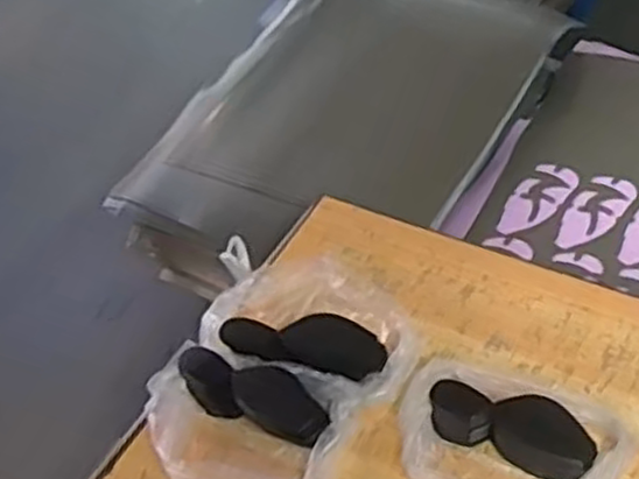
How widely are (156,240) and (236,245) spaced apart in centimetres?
58.0

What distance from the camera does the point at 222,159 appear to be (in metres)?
1.868

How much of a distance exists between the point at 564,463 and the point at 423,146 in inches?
39.14

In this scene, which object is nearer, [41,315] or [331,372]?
[331,372]

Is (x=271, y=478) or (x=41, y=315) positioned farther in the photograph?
(x=41, y=315)

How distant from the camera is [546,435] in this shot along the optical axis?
0.888 m

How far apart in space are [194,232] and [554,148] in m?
0.785

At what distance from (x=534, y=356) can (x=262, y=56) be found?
3.995 feet

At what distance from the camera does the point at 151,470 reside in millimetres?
1081

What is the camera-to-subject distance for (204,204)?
1779mm

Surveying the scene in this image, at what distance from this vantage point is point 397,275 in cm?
119.2

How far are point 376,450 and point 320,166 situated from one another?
871 millimetres

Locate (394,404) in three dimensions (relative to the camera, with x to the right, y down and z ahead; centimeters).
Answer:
(9.5, 21.0, 104.1)

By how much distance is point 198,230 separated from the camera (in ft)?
5.674

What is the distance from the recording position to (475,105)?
178.3cm

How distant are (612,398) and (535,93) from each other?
115.1 centimetres

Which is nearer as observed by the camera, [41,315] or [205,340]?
[205,340]

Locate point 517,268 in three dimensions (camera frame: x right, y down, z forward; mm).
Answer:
(280, 40, 1149)

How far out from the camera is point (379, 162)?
1763 mm

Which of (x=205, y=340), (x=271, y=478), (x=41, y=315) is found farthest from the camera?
(x=41, y=315)

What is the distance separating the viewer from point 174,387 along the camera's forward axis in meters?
1.093

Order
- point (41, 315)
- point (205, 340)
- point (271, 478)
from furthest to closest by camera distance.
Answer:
point (41, 315), point (205, 340), point (271, 478)

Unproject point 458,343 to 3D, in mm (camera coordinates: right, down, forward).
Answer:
(185, 138, 1084)
